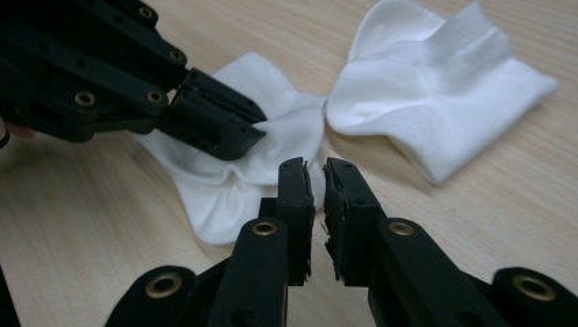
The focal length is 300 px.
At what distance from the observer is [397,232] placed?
0.065 metres

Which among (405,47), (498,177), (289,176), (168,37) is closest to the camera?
(289,176)

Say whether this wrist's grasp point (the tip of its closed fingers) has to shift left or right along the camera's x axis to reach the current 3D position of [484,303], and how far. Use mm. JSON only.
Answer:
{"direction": "right", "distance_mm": 22}

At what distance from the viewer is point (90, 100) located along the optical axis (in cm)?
9.8

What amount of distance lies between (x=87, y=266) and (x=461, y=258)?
16.1cm

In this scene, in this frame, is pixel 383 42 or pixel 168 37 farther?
pixel 168 37

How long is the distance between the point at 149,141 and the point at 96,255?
6.0 centimetres

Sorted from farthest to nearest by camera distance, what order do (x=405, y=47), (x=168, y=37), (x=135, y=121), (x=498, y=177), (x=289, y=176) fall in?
(x=168, y=37) → (x=405, y=47) → (x=498, y=177) → (x=135, y=121) → (x=289, y=176)

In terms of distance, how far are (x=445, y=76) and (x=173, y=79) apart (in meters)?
0.131

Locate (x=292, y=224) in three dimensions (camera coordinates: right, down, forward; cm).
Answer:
(0.1, 1.5, 7.2)

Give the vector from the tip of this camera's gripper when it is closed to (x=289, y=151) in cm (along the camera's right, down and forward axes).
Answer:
(-0.8, -1.1, 1.1)

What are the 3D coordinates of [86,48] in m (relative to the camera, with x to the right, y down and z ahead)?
(-0.079, -0.045, 0.115)

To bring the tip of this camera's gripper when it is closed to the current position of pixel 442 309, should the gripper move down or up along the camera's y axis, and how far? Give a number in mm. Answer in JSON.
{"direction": "down", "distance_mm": 16}

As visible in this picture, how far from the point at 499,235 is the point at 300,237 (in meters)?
0.097

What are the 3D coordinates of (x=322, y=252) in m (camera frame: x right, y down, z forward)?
(0.014, 0.038, 0.124)

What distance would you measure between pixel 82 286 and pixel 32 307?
2.2 centimetres

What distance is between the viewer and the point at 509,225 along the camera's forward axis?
0.401 feet

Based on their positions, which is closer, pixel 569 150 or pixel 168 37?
pixel 569 150

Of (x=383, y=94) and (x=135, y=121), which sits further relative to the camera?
(x=383, y=94)

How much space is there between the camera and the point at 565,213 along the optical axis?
0.402 ft

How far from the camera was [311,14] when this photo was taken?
21.4cm

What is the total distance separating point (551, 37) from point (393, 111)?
0.120m

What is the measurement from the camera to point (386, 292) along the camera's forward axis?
0.209 ft

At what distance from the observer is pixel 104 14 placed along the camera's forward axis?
10.2 centimetres

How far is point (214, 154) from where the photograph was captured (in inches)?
5.05

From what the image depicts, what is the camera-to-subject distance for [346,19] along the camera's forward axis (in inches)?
8.11

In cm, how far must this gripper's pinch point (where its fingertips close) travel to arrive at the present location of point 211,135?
4.6
